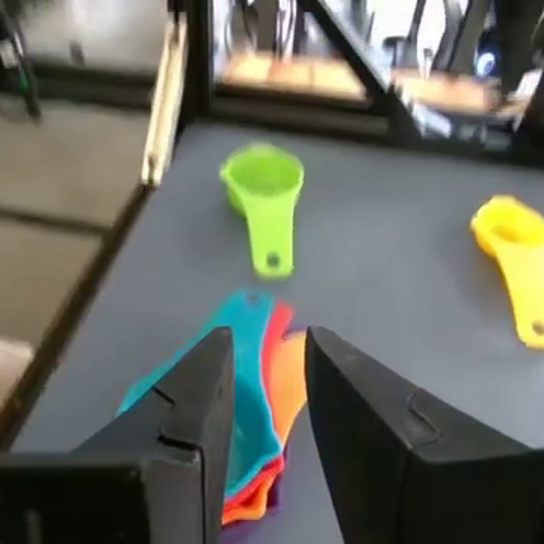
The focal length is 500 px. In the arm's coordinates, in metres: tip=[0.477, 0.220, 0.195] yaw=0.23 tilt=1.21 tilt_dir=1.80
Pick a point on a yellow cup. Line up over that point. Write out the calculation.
Yellow cup: pixel (516, 259)
Going straight down, the gripper lands: below the image
Error right in the image: about 0.194 m
Error up in the image: about 0.207 m
Image right, in the arm's axes = (cos(yaw), sin(yaw)) = (cos(0.23), sin(0.23)) = (0.974, 0.228)
Image up, in the arm's axes = (-sin(yaw), cos(yaw)) = (-0.228, 0.974)
Move = error right * image right + error up * image up = 0.194 * (0.974, 0.228) + 0.207 * (-0.228, 0.974) = (0.142, 0.246) m
New position = tip + move = (0.477, 0.220) + (0.142, 0.246) = (0.619, 0.466) m
Length of the move = sqrt(0.142^2 + 0.246^2) = 0.284 m
Lined up already (within 0.02 m)? 0.284 >= 0.02, so no
